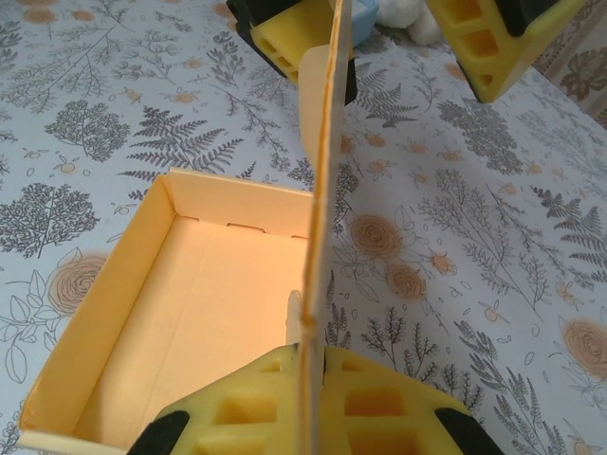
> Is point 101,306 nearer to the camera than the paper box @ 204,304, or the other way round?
point 101,306
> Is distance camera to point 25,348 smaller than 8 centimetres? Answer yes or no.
no
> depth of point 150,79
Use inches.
13.5 inches
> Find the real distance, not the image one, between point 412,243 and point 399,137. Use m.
0.129 metres
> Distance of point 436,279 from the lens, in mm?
269 millimetres
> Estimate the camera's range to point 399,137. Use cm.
36.6 centimetres
